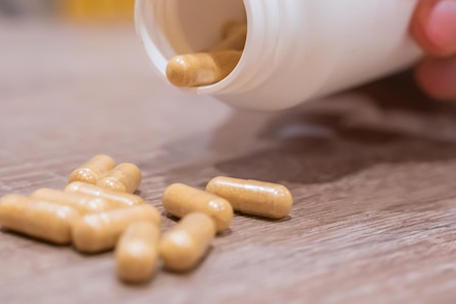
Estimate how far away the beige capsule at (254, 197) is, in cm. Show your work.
Edge pixels: (205, 190), (292, 204)
Real span ≈ 2.1 cm
Span in pixels = √((292 − 205)² + (204 − 190)²) = 88 px
Focal length ≈ 1200 px
Distance = focal length × real span / span in pixels = 1200 × 2.1 / 88 = 28.6 cm
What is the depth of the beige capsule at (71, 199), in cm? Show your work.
Edge pixels: (31, 194), (110, 209)
Real span ≈ 1.8 cm
Span in pixels = √((110 − 31)² + (209 − 194)²) = 80 px
Distance = focal length × real span / span in pixels = 1200 × 1.8 / 80 = 27.0 cm
